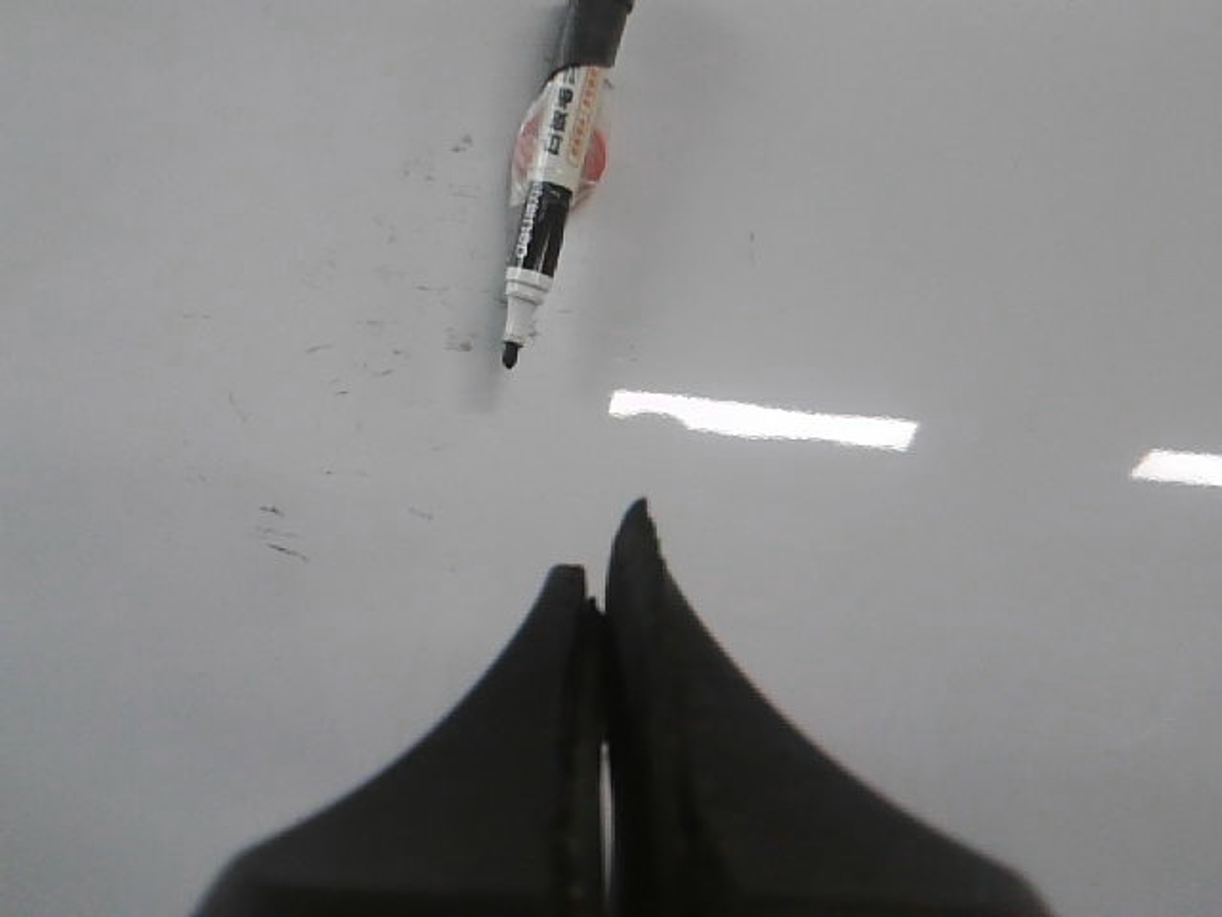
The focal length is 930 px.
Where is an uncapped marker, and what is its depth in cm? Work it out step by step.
Pixel: (554, 180)
Opposite edges: (510, 173), (595, 188)
Apparent size = √((595 - 510)² + (188 - 173)²) = 86 px
Actual size ≈ 2.9 cm
Distance = focal length × actual size / apparent size = 930 × 2.9 / 86 = 31.4 cm
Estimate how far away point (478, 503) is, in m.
0.315
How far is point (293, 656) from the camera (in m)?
0.307
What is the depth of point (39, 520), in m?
0.303
